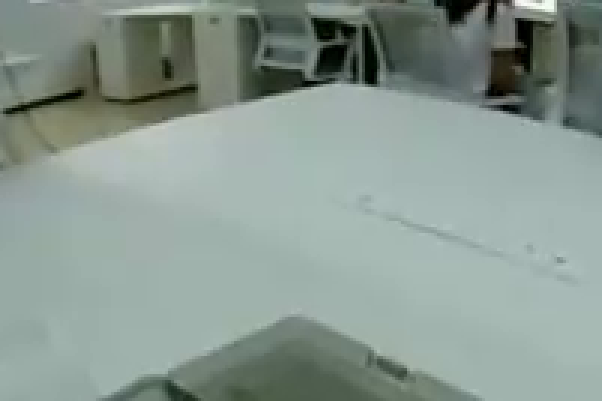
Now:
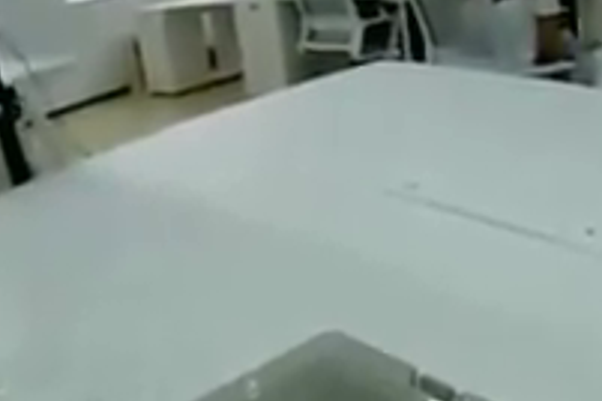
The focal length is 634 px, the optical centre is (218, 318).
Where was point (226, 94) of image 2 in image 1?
[179, 104]
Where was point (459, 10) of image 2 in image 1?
[416, 38]
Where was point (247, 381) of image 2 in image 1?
[221, 353]
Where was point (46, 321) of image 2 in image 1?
[24, 298]
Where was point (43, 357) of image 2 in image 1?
[23, 330]
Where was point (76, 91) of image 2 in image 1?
[35, 89]
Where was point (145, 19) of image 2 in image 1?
[104, 24]
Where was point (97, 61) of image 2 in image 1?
[56, 62]
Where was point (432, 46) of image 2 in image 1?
[387, 71]
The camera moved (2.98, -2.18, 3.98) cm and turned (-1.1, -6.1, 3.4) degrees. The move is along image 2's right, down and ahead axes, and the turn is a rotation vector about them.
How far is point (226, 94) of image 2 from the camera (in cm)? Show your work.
Match in image 1: (179, 104)
Lens distortion: too large to triangulate
Estimated depth ≈ 451.0 cm
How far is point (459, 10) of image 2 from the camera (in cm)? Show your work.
Match in image 1: (416, 38)
Lens distortion: too large to triangulate
Estimated depth ≈ 188.9 cm
